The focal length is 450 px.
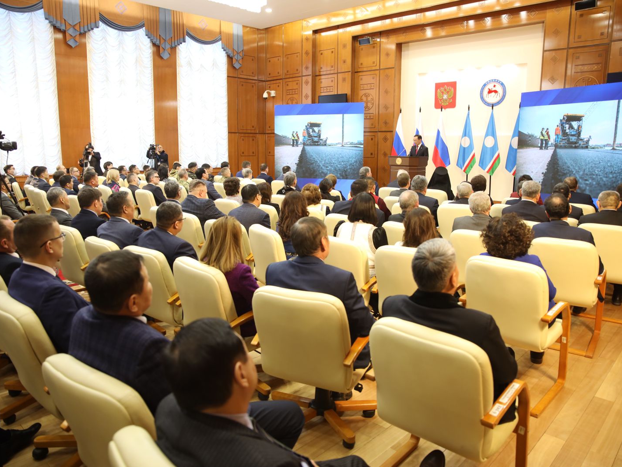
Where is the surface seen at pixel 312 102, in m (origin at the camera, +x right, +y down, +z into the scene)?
(0.05, -3.98, 13.55)

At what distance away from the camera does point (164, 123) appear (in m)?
13.1

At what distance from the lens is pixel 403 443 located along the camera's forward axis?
2458 mm

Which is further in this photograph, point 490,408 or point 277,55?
point 277,55

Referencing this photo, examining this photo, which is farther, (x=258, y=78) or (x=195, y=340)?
(x=258, y=78)

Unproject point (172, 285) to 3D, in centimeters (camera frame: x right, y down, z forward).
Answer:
(-98, 37, 315)

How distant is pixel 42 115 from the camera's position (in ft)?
36.3

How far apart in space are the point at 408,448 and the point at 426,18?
10.9 m

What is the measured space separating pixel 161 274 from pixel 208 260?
1.37 ft

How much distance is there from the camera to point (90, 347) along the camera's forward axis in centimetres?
165

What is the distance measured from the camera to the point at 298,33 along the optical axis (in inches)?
539

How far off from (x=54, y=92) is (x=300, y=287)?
11.4 meters

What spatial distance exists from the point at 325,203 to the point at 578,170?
5.36 meters

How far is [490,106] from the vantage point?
415 inches

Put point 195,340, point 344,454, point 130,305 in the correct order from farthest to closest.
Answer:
1. point 344,454
2. point 130,305
3. point 195,340

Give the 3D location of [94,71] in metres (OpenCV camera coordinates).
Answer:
(-5.67, -4.26, 11.75)

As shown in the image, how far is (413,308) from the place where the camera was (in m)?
1.92

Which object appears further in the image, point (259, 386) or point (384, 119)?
point (384, 119)

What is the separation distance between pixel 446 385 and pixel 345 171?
1072cm

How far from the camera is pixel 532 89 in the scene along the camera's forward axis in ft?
32.0

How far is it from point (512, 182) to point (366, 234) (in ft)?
26.2

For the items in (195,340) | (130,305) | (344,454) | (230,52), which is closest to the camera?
(195,340)

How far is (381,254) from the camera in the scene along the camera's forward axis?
312 cm
